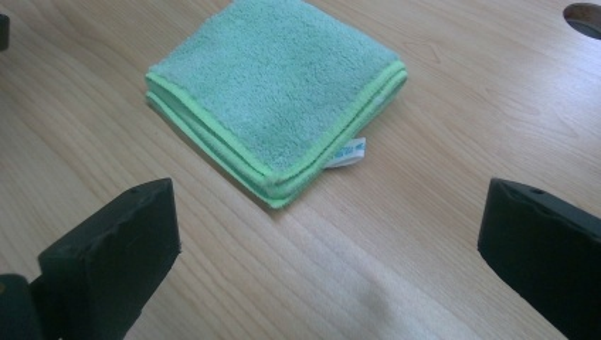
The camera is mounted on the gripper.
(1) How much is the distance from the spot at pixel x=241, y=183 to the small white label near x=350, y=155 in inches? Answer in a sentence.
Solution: The spot at pixel x=241, y=183 and the small white label near x=350, y=155 sit about 2.6 inches from each other.
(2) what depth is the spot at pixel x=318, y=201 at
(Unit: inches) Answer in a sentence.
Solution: The spot at pixel x=318, y=201 sits 6.8 inches from the camera.
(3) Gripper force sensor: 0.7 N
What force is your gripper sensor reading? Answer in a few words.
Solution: 0.7 N
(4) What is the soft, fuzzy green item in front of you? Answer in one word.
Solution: Cloth
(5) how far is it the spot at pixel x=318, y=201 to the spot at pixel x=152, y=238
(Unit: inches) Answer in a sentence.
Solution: The actual distance between the spot at pixel x=318, y=201 and the spot at pixel x=152, y=238 is close to 4.3 inches.
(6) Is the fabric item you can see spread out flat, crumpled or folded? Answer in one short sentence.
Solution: It is neatly folded.
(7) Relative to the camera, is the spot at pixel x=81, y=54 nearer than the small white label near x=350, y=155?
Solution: Nope
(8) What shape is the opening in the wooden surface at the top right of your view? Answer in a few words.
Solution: Round, like an oval from here
